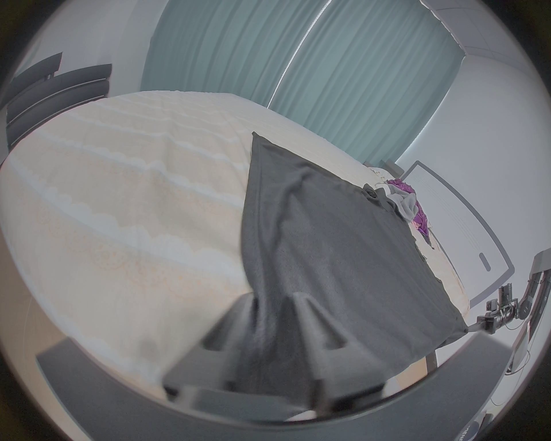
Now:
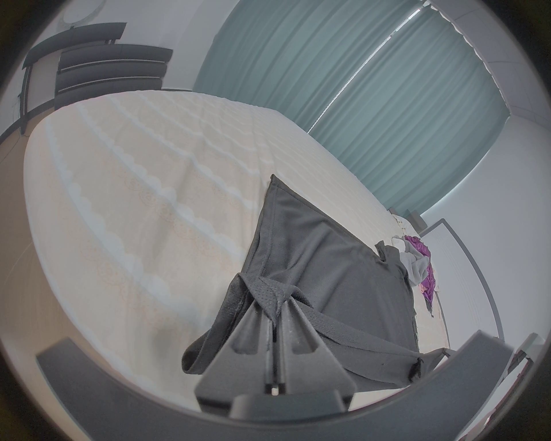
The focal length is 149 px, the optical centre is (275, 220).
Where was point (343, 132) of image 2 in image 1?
[302, 100]
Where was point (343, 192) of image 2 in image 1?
[319, 151]
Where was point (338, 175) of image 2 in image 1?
[309, 138]
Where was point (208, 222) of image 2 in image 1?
[206, 184]
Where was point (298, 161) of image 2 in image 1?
[269, 129]
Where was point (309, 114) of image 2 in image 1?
[264, 91]
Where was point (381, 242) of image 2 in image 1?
[366, 185]
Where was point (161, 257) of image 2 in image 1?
[167, 224]
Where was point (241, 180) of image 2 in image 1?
[224, 148]
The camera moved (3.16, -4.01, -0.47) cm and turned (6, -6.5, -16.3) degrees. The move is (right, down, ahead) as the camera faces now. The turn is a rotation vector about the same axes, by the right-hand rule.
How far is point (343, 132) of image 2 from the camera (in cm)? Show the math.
In image 1: (302, 100)
Lens distortion: too large to triangulate
Depth by eye: about 129.7 cm
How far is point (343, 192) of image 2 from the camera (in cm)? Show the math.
In image 1: (319, 151)
Lens distortion: too large to triangulate
Depth by eye: about 54.9 cm
